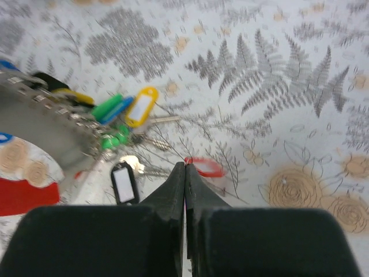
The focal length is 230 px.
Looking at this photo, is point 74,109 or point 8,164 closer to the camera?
point 74,109

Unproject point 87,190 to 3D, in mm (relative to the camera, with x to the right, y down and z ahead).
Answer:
(-96, 48, 217)

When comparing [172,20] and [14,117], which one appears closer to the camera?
[14,117]

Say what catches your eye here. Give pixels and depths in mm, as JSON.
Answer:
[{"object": "red-tagged key", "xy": [206, 168], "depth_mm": 204}]

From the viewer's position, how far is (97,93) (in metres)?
0.255

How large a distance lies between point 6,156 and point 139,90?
0.165 meters

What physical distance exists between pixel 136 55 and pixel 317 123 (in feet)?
0.671

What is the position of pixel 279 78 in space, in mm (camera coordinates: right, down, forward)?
(90, -61, 220)

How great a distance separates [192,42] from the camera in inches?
10.00

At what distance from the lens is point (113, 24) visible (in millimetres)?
287

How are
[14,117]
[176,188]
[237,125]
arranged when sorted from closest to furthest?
[176,188] < [14,117] < [237,125]

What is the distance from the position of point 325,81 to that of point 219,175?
13.4 cm

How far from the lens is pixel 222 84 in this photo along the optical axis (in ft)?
0.751

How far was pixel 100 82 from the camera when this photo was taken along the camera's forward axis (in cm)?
25.9

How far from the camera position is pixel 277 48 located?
9.10 inches

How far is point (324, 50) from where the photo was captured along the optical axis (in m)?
0.221

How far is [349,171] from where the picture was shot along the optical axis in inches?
7.14

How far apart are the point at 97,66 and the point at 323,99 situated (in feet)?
0.803
